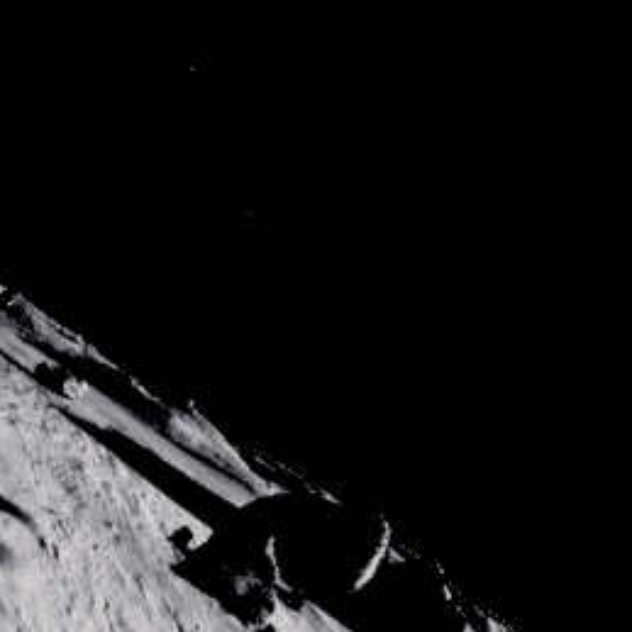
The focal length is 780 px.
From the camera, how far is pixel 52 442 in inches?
1093

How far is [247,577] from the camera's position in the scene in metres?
19.2

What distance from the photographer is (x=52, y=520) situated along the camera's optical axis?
20424 millimetres

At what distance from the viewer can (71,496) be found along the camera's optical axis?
79.2ft

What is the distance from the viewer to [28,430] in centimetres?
2653

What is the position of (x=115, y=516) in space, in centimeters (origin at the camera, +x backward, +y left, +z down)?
(-2659, 718, 723)

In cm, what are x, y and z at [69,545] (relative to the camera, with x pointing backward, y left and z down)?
(-1987, 668, 628)

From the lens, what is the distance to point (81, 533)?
21682 millimetres

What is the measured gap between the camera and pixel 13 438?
2426 cm

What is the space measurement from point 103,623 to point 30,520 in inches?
142

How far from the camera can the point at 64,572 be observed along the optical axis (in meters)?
17.8

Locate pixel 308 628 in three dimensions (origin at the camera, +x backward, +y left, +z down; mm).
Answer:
(-39278, 528, 16032)

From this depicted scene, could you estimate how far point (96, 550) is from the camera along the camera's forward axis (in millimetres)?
21451
